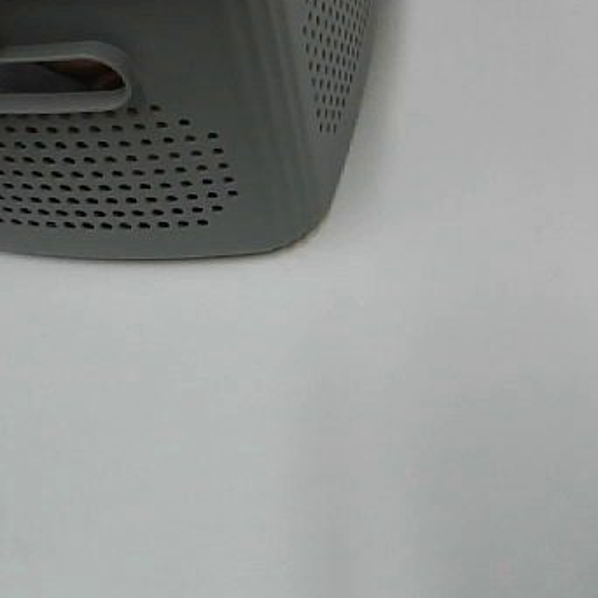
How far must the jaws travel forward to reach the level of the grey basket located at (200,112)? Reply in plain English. Projected onto the approach axis, the distance from the fingertips to the grey basket located at (200,112) comes to 27.4 centimeters.
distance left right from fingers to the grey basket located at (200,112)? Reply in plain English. The side offset from the fingertips to the grey basket located at (200,112) works out to 4.8 centimeters to the left.
